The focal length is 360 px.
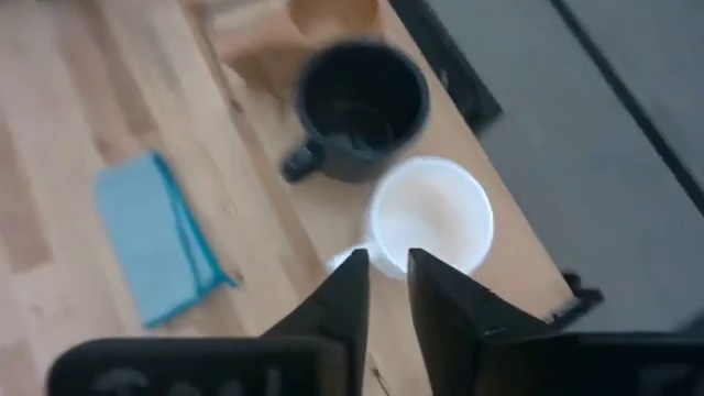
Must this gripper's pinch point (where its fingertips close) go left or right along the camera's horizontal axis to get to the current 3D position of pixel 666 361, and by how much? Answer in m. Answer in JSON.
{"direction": "right", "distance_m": 0.020}

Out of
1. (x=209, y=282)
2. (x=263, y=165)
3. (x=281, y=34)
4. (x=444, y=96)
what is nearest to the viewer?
(x=281, y=34)

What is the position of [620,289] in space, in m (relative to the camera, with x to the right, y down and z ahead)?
(1.036, 0.349, 1.363)

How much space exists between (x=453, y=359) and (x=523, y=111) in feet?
5.393

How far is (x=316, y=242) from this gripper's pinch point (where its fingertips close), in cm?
22.4

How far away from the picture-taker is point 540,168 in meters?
1.448

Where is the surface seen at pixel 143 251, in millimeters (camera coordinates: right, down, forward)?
(-259, 64, 437)

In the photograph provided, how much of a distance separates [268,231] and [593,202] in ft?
4.792

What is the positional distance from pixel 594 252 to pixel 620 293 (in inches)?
6.98

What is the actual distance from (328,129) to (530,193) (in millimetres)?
1294

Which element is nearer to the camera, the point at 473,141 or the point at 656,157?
the point at 473,141

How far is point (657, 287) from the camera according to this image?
138.6 cm

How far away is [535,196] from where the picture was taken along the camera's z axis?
4.641 feet

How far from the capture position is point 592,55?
1618 mm

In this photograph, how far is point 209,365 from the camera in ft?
0.116

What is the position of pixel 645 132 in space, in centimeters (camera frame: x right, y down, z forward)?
(129.1, -29.6, 155.8)

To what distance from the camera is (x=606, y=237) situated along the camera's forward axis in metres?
1.412

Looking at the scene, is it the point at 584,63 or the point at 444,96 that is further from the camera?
the point at 584,63

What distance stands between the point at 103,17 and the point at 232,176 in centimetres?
31.9

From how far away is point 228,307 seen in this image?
1.456ft

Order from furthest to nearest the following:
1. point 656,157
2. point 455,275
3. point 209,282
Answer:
point 656,157 > point 209,282 > point 455,275

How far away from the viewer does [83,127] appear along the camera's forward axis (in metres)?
0.480

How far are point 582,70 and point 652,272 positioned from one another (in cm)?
90.3

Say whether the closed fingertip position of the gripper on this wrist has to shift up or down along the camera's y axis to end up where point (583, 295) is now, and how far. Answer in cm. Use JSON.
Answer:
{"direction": "down", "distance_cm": 6.8}

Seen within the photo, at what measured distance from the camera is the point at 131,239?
0.440 m

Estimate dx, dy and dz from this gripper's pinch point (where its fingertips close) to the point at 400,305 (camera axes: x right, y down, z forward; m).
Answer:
(0.033, 0.078, 0.217)
